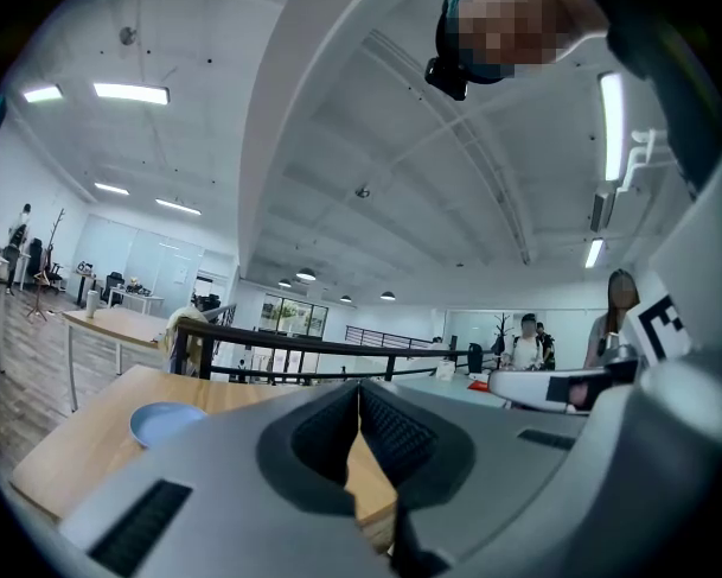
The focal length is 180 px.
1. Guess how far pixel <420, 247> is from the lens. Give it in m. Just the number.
4.83
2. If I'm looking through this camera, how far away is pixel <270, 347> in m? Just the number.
0.95
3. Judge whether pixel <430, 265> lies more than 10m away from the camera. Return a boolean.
false
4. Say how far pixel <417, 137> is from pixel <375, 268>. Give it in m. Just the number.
4.92
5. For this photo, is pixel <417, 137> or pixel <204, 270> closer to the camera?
pixel <417, 137>
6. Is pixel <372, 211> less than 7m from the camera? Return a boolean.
true
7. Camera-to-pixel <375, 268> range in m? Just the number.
6.69
